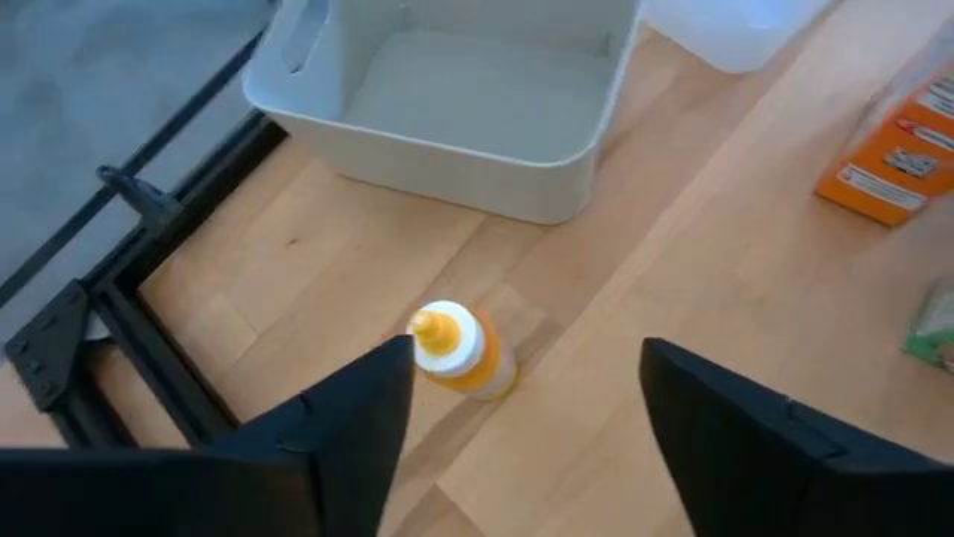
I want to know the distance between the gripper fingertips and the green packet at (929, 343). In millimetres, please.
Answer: The gap between the jaw tips and the green packet at (929, 343) is about 225 millimetres.
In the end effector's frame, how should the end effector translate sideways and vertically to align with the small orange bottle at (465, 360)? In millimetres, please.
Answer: The sideways and vertical offset from the gripper's axis to the small orange bottle at (465, 360) is 16 millimetres to the left and 34 millimetres down.
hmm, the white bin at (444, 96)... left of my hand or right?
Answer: From the hand's current position, the white bin at (444, 96) is to the left.
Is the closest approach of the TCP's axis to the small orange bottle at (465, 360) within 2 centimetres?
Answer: No.
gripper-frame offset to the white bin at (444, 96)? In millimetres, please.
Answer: The hand-frame displacement from the fingertips to the white bin at (444, 96) is 36 millimetres to the left, 57 millimetres up and 253 millimetres forward.
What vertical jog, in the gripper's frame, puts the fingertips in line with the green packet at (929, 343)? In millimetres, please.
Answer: The up/down offset of the green packet at (929, 343) from the tool axis, in the gripper frame, is 50 millimetres down.
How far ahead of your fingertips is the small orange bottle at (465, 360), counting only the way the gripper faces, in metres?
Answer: For the fingertips to be even with the small orange bottle at (465, 360), the arm must advance 0.057 metres.
